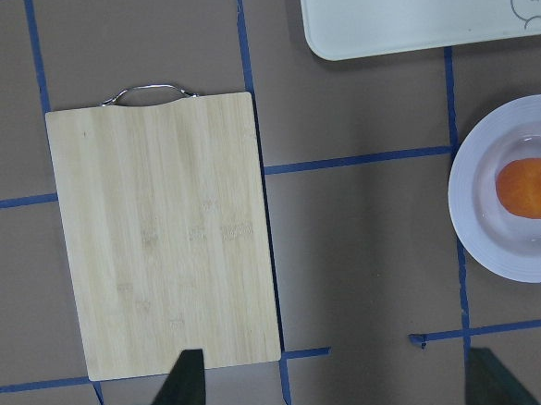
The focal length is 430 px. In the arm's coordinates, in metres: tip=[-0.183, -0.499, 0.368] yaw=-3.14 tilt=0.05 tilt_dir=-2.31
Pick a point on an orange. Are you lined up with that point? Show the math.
Orange: at (533, 186)
Where the gripper would land: (300, 230)
Error right in the image ~ 0.253 m
Error up in the image ~ 0.052 m
Image right, in the arm's axes = (cos(yaw), sin(yaw)) = (cos(-3.14), sin(-3.14)) = (-1.000, -0.002)
Image up, in the arm's axes = (-sin(yaw), cos(yaw)) = (0.002, -1.000)
Move = error right * image right + error up * image up = 0.253 * (-1.000, -0.002) + 0.052 * (0.002, -1.000) = (-0.253, -0.053) m
Target = tip + move = (-0.183, -0.499) + (-0.253, -0.053) = (-0.436, -0.552) m
Distance to move = sqrt((-0.253)**2 + (-0.053)**2) = 0.258 m
Lined up (within 0.02 m)? 0.258 >= 0.02, so no
